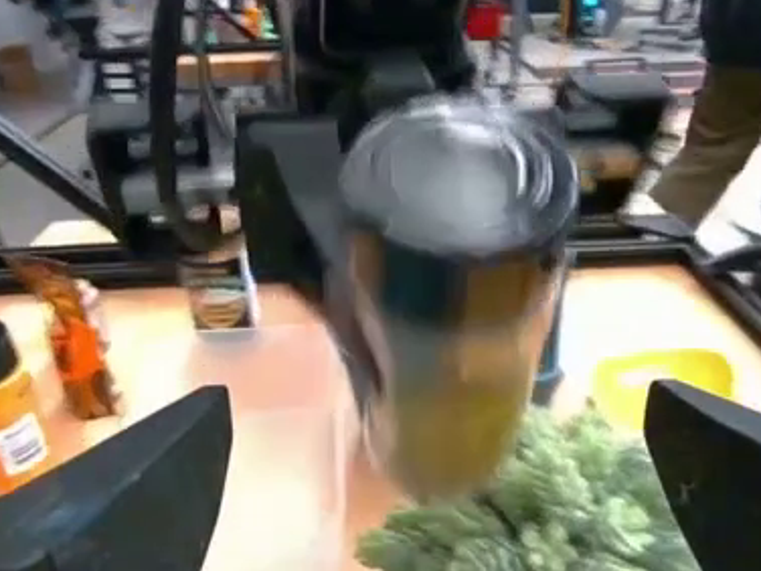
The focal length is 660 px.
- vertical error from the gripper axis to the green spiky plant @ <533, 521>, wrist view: 9 cm down.
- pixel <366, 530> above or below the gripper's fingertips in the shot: Below.
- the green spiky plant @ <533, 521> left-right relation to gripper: Right.
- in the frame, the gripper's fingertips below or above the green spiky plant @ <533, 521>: Above.
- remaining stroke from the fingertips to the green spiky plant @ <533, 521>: 9 cm.
